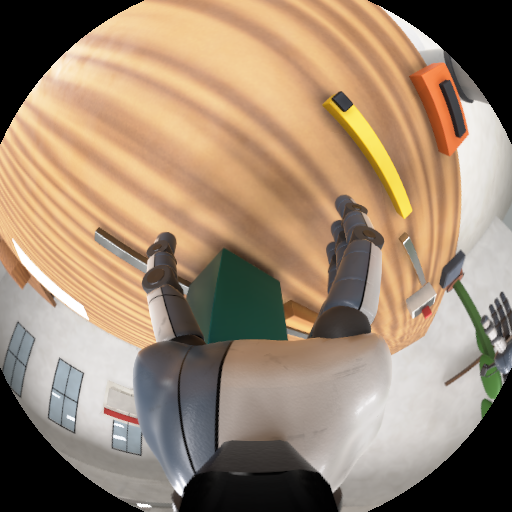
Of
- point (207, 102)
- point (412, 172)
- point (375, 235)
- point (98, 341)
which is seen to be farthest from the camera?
point (98, 341)

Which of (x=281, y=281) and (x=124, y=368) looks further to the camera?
(x=124, y=368)

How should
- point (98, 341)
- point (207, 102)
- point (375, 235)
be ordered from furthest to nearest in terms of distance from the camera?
point (98, 341)
point (207, 102)
point (375, 235)

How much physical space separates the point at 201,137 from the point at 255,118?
5.4 cm

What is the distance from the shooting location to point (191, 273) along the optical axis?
0.250m

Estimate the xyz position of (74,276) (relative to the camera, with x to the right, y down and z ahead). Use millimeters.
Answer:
(-496, 56, 263)

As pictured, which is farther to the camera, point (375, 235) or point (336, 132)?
point (336, 132)

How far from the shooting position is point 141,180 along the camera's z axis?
0.148 m

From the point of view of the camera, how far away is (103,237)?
0.180 m

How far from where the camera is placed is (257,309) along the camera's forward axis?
0.174 m

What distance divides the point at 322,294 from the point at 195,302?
0.229 metres

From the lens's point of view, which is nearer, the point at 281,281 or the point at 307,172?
the point at 307,172

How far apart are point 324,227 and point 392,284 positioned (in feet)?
0.886

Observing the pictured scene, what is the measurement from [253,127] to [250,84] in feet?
0.149

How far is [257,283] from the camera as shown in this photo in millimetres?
203

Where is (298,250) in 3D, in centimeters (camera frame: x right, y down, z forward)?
(5.8, -0.7, 22.4)

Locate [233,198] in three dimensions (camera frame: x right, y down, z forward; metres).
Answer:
(-0.024, -0.062, 0.173)

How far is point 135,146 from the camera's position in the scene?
0.121 meters

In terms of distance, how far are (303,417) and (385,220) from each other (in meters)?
0.260

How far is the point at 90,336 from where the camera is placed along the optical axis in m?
2.810

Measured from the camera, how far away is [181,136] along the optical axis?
12.4 cm

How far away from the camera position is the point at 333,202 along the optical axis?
0.176 meters

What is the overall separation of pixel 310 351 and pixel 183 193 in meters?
0.186
